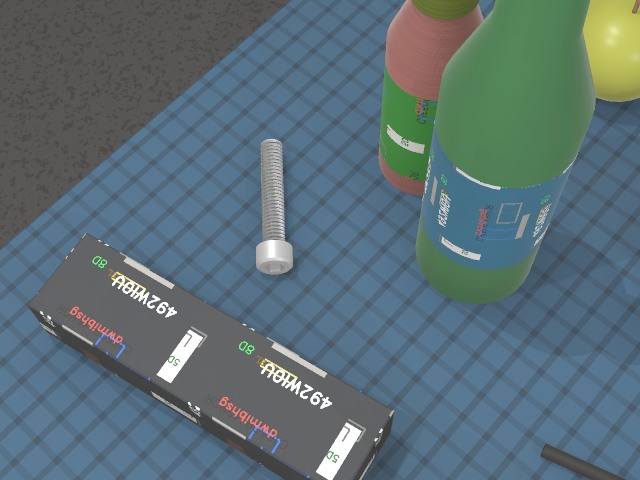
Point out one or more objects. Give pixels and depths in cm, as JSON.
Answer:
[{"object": "bolt", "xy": [273, 212], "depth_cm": 49.2}]

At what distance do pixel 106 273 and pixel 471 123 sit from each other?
0.635 ft

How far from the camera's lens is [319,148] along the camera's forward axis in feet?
1.73

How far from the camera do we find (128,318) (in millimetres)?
444

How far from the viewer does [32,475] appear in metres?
0.45

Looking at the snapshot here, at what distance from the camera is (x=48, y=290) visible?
0.45 m

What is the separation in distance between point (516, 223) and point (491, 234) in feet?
0.04

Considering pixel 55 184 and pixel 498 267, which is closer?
pixel 498 267

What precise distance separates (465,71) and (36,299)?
227 millimetres

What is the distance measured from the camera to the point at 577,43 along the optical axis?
1.098ft

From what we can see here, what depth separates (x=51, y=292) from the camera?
45.1cm

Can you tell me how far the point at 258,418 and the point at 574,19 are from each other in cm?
21.4

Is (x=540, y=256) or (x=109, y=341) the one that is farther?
(x=540, y=256)

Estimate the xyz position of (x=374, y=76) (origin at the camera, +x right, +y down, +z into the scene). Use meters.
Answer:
(0.031, -0.093, 0.549)

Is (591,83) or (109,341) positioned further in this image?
(109,341)

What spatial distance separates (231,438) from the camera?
435 mm

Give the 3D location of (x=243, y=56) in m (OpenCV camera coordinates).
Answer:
(-0.044, -0.106, 0.557)

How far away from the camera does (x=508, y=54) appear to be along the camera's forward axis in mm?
334
